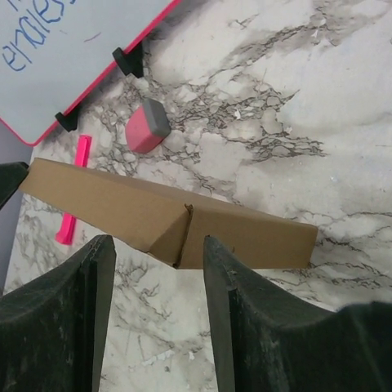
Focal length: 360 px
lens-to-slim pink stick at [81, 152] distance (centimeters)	49
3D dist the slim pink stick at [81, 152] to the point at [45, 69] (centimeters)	12
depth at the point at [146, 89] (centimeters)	42
